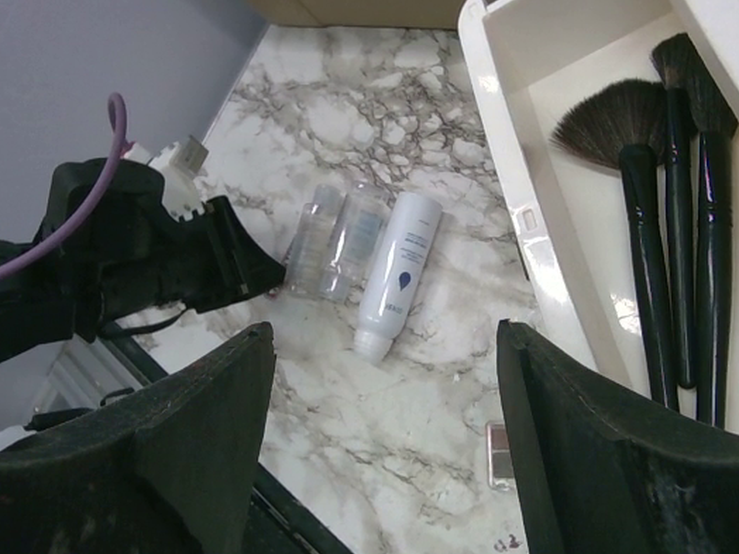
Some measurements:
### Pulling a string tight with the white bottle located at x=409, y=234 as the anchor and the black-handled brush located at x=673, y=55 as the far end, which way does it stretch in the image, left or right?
right

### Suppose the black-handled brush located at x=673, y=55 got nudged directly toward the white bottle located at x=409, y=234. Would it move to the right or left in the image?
left

